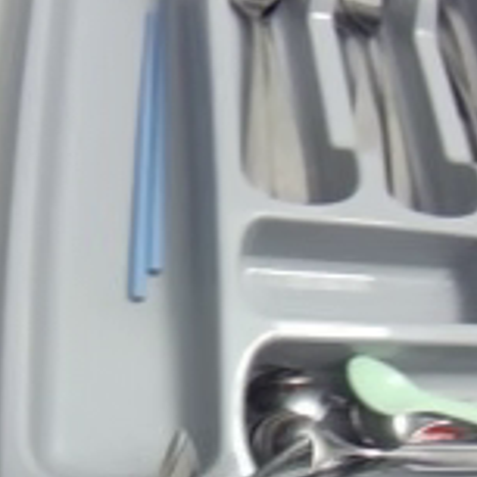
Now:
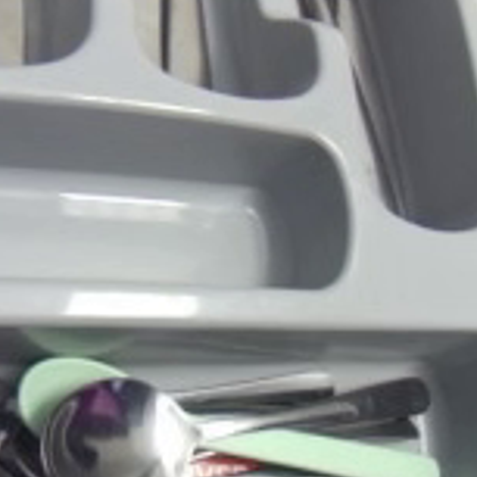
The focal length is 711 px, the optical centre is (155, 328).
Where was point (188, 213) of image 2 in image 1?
[414, 284]
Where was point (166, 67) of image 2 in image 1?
[394, 195]
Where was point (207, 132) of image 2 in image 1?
[423, 238]
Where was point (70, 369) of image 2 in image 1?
[368, 367]
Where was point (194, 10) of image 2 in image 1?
[404, 154]
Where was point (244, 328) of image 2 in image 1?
[449, 345]
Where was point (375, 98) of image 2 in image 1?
out of view
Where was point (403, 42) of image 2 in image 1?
out of view
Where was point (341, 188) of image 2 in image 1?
out of view
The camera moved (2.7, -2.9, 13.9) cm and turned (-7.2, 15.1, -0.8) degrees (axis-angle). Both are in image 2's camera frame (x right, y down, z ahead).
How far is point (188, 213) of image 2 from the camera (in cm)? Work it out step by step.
Match in image 1: (414, 284)
Lens distortion: too large to triangulate
Estimated depth ≈ 19.8 cm
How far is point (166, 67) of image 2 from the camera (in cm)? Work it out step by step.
Match in image 1: (394, 195)
Lens distortion: too large to triangulate
Estimated depth ≈ 21.8 cm
